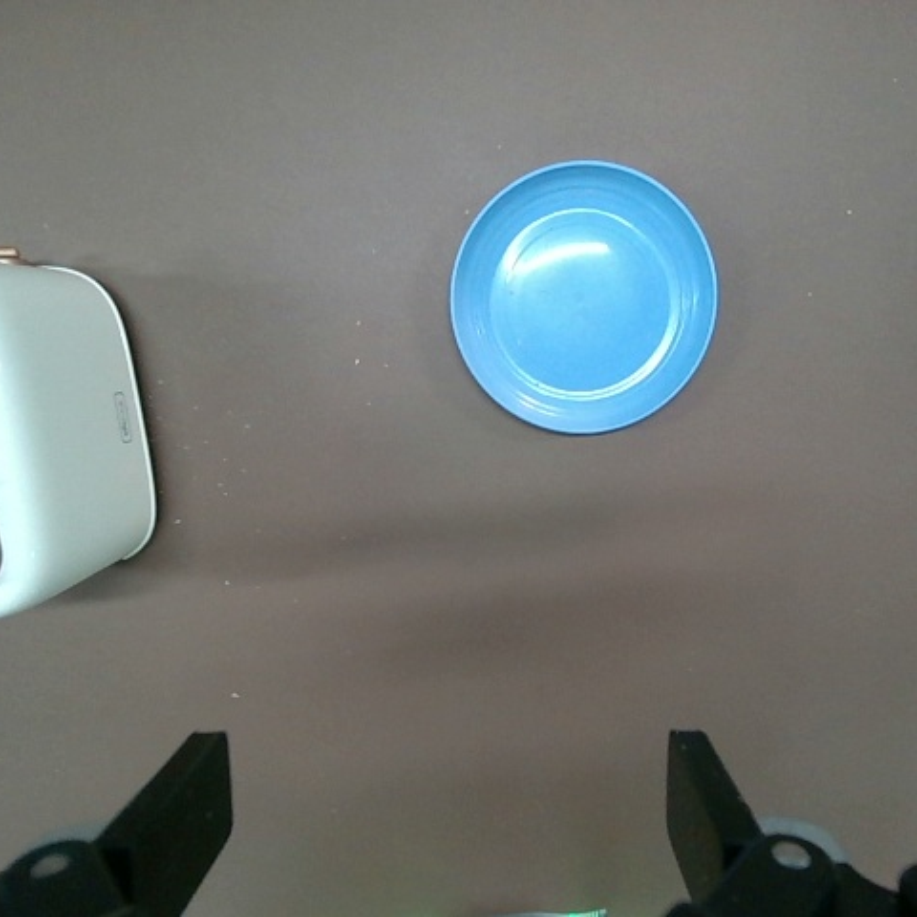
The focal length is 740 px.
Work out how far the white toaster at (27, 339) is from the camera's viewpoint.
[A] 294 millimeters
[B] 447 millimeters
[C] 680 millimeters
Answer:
B
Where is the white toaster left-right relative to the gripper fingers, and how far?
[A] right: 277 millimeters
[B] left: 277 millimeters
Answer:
B
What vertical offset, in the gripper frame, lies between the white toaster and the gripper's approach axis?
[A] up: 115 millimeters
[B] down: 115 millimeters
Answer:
A
